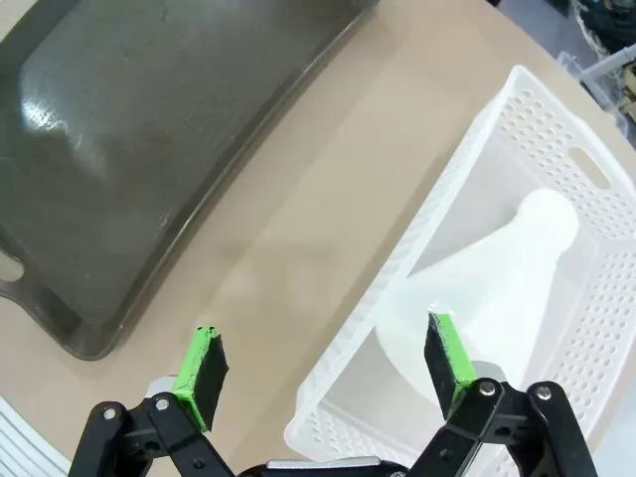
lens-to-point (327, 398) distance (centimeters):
24.6
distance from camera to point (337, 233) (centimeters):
25.6
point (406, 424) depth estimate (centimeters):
25.4
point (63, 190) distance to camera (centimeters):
22.7
